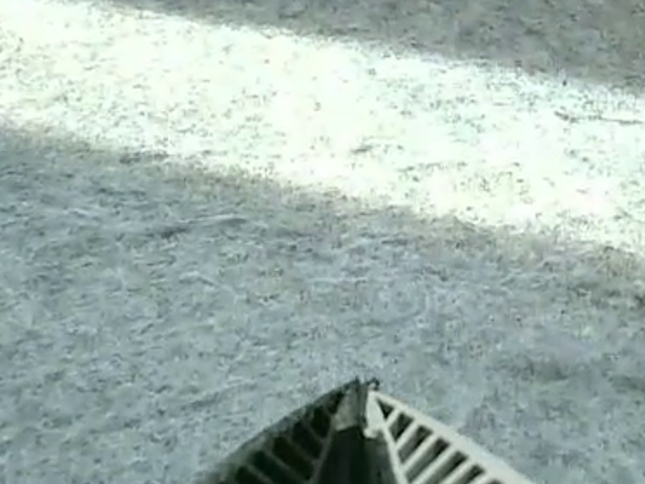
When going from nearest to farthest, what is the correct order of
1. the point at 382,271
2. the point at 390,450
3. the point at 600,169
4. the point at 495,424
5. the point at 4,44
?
the point at 390,450 < the point at 495,424 < the point at 382,271 < the point at 600,169 < the point at 4,44

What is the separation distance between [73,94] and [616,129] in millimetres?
164

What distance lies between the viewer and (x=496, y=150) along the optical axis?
0.767ft

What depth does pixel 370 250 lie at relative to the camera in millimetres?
213

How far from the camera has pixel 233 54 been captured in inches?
9.93

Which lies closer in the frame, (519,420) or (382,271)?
(519,420)

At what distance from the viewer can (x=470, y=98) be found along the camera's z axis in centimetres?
24.5

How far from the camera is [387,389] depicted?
0.19 metres

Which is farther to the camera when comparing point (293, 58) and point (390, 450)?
point (293, 58)

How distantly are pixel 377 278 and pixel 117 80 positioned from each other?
101 millimetres

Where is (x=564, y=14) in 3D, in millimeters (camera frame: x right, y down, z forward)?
(84, -79, 268)

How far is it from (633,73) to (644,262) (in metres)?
0.07

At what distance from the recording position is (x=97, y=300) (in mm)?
203

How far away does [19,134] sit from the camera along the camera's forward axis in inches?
9.14

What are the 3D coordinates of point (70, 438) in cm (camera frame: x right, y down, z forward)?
(-5.7, 4.5, 18.4)

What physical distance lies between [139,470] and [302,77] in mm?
128

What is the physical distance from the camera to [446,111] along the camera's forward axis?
0.24 meters

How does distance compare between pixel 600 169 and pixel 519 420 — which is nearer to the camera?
pixel 519 420

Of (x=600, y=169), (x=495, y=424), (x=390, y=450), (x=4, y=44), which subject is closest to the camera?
(x=390, y=450)

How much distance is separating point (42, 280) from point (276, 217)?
6.1 cm

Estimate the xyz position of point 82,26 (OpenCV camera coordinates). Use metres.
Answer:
(-0.073, -0.066, 0.257)

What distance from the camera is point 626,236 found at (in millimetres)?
217

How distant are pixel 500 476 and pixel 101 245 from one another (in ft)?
0.46
